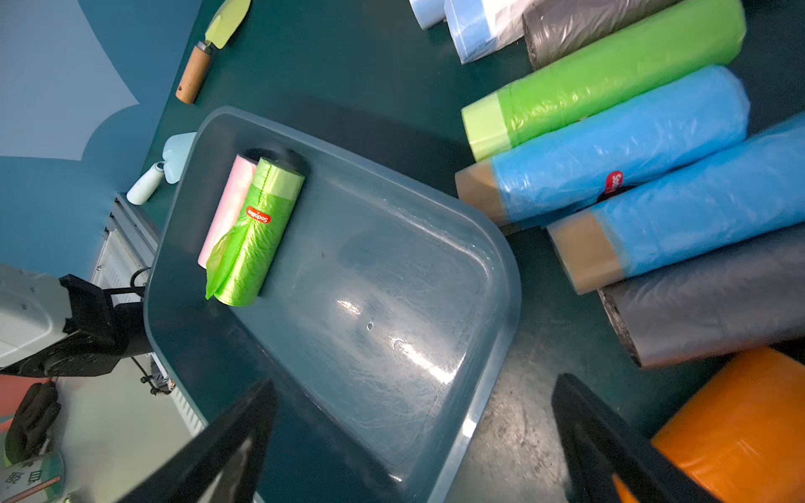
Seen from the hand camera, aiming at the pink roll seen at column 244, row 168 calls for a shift up.
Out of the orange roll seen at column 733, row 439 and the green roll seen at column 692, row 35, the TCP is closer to the orange roll.
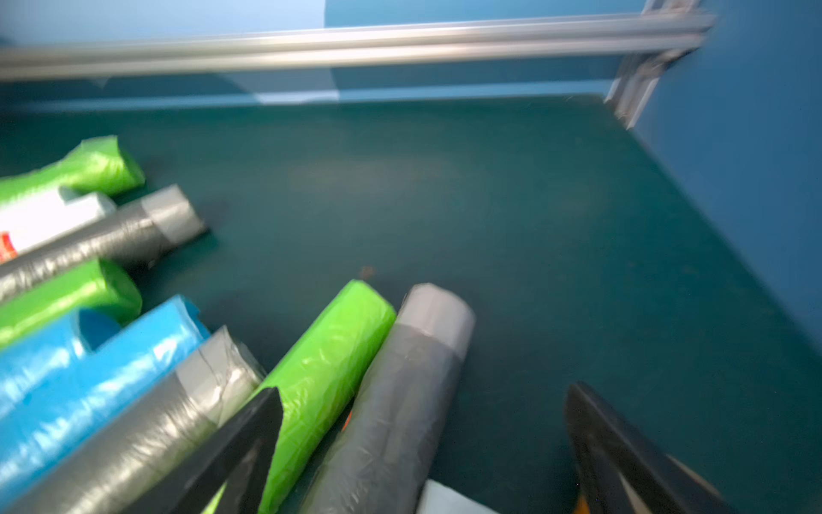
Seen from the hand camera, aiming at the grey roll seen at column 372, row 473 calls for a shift down.
